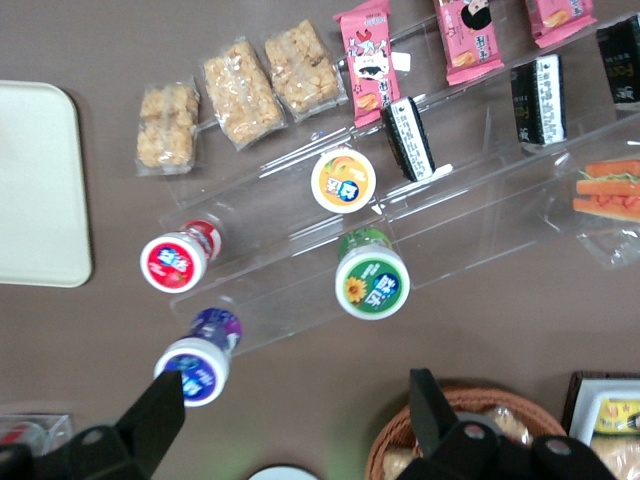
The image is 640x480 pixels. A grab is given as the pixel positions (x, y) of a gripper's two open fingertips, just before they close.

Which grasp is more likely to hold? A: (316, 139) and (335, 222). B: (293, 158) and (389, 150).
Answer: B

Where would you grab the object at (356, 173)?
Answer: [[303, 188], [383, 168]]

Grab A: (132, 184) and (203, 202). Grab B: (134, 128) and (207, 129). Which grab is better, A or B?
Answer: B

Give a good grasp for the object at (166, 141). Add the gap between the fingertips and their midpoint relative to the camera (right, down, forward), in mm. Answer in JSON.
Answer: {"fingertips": [[136, 128], [206, 128]], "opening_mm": 85, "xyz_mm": [-183, -134, 458]}

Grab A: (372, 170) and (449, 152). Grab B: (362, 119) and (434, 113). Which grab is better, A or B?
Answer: B

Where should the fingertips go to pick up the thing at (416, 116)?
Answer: [[379, 151], [430, 130]]

